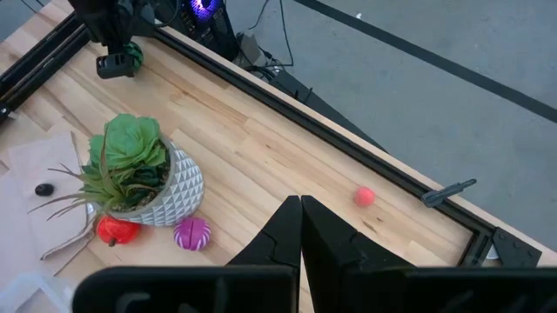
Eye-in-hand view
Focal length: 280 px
[request] If the gripper swept sideways toward the magenta striped ball, which of its sides, left or right, would the gripper reach first, as seen from the camera?
[reply] right
[request] Suppose someone pokes the magenta striped ball so it slides left in the picture; does it go away from the centre or toward the centre of the frame?
[reply] away from the centre
[request] Suppose the plant pot near (177, 201) moved straight down the image without any sideways drift. Would it end up in the left half of the frame?
[reply] yes
[request] Which side should I shove the plant pot near (177, 201) from, right or left, so it slides out of the frame across the closer side edge?
[reply] right
